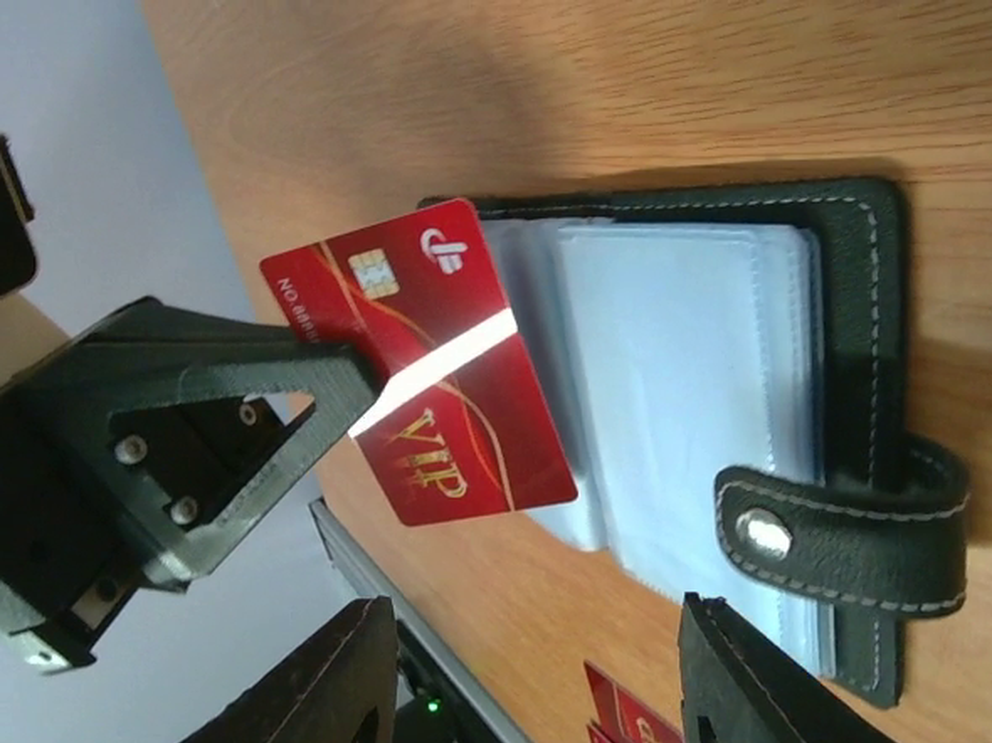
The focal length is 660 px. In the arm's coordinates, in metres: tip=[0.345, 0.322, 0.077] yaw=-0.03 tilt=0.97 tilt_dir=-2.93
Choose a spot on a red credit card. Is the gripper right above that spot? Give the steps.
Red credit card: at (458, 437)
Going straight down, the gripper lands at: (722, 517)
Gap right in the picture ≈ -0.073 m
Gap up in the picture ≈ -0.027 m (measured in the arm's xy plane; from this camera angle, the point appears above the landing spot)
Picture right, in the arm's axes = (cos(yaw), sin(yaw)) = (cos(-0.03), sin(-0.03)) = (1.000, -0.030)
Picture up, in the arm's axes = (-sin(yaw), cos(yaw)) = (0.030, 1.000)
Move = gap right * picture right + gap up * picture up = -0.073 * (1.000, -0.030) + (-0.027) * (0.030, 1.000) = (-0.074, -0.025) m
New position = tip + move = (0.345, 0.322) + (-0.074, -0.025) = (0.271, 0.297) m
Length of the move = sqrt((-0.074)^2 + (-0.025)^2) = 0.078 m
Lined up (within 0.02 m)? 0.078 >= 0.02, so no
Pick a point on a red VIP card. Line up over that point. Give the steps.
Red VIP card: at (629, 721)
Going straight down, the gripper lands at: (722, 517)
Gap right in the picture ≈ -0.036 m
Gap up in the picture ≈ -0.161 m
Picture right, in the arm's axes = (cos(yaw), sin(yaw)) = (cos(-0.03), sin(-0.03)) = (1.000, -0.030)
Picture up, in the arm's axes = (-sin(yaw), cos(yaw)) = (0.030, 1.000)
Move = gap right * picture right + gap up * picture up = -0.036 * (1.000, -0.030) + (-0.161) * (0.030, 1.000) = (-0.041, -0.160) m
New position = tip + move = (0.345, 0.322) + (-0.041, -0.160) = (0.304, 0.162) m
Length of the move = sqrt((-0.041)^2 + (-0.160)^2) = 0.165 m
Lined up before moving (within 0.02 m)? 0.165 >= 0.02, so no
